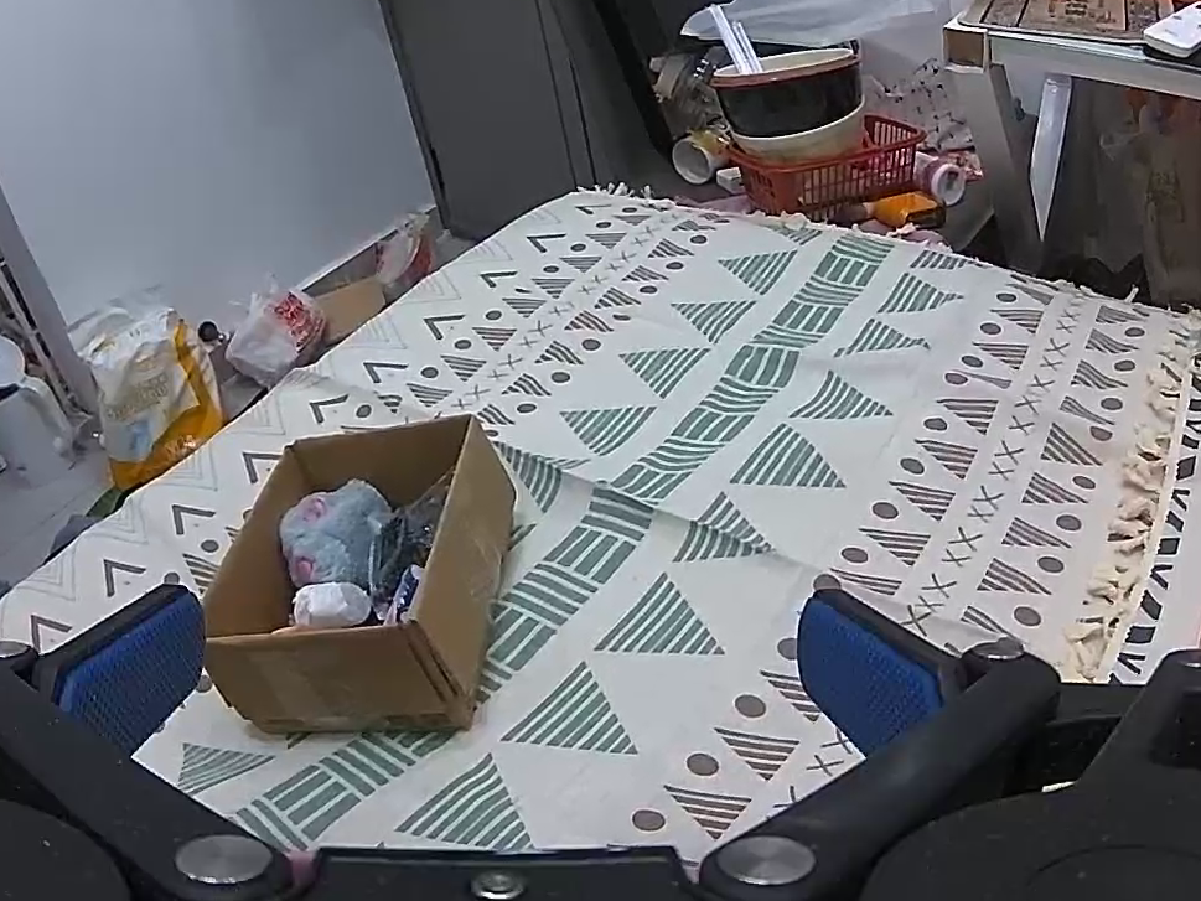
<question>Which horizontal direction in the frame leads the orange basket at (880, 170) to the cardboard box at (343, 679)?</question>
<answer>left</answer>
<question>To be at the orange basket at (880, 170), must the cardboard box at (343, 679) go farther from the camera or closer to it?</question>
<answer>farther</answer>
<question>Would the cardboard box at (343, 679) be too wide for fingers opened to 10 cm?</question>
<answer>yes</answer>
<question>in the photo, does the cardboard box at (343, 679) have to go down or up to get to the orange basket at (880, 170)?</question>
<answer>up</answer>
